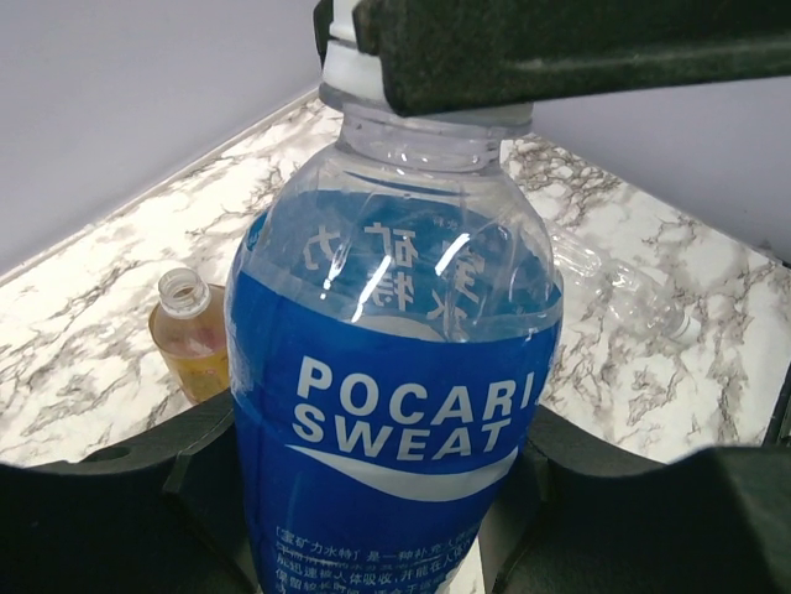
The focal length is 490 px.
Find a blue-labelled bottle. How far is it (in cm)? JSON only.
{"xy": [393, 303], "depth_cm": 6.3}
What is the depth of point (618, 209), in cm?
64.5
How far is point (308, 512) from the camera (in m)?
0.07
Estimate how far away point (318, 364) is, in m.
0.06
